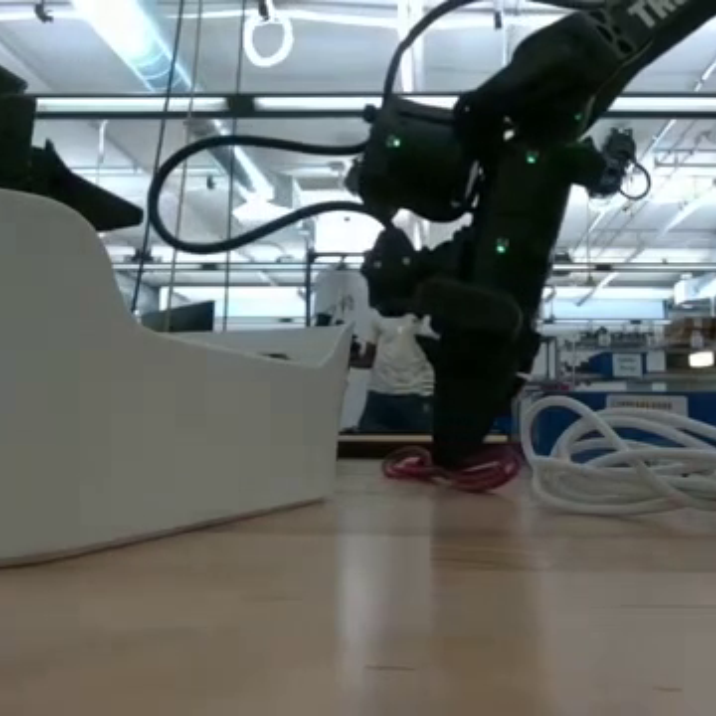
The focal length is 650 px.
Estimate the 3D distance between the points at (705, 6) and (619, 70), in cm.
7.5
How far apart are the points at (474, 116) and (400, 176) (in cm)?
5.9
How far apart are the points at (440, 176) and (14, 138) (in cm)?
25.1
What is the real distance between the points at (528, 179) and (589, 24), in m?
0.106
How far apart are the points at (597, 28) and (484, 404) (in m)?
0.244
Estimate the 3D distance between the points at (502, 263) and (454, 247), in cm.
3.3
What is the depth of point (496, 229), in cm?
39.5
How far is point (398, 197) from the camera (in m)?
0.425
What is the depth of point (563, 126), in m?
0.418
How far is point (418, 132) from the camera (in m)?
0.408
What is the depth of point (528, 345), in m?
0.465
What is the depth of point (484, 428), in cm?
43.6
